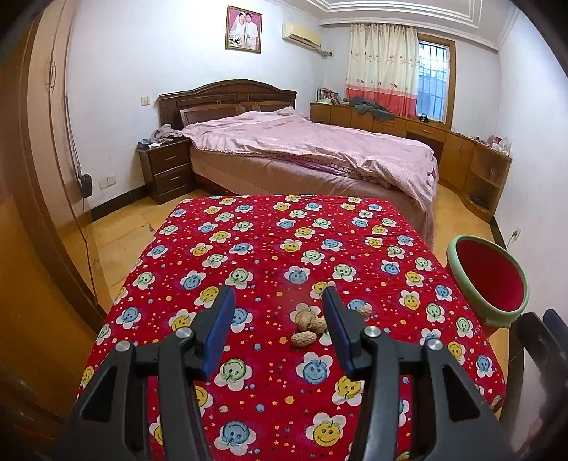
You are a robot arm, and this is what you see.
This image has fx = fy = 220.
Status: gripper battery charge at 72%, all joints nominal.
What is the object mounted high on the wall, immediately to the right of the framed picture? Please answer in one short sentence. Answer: It is a wall-mounted air conditioner.
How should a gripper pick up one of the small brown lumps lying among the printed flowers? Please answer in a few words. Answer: Grasp one gently from above.
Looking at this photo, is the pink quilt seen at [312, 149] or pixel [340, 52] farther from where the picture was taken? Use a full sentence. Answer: Out of the pink quilt seen at [312, 149] and pixel [340, 52], the one further from the camera is pixel [340, 52].
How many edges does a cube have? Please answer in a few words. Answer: Twelve edges.
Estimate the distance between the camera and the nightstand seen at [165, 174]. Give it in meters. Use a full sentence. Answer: From where the picture was taken, the nightstand seen at [165, 174] is about 1.66 meters away.
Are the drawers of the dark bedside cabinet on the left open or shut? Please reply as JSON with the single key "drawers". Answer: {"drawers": "shut"}
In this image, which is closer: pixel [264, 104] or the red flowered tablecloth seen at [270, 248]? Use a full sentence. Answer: Of pixel [264, 104] and the red flowered tablecloth seen at [270, 248], the one in front from the camera's view is the red flowered tablecloth seen at [270, 248].
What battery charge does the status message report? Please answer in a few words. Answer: 72%
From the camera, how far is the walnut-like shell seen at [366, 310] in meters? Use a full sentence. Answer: The camera is separated from the walnut-like shell seen at [366, 310] by 0.25 meters.
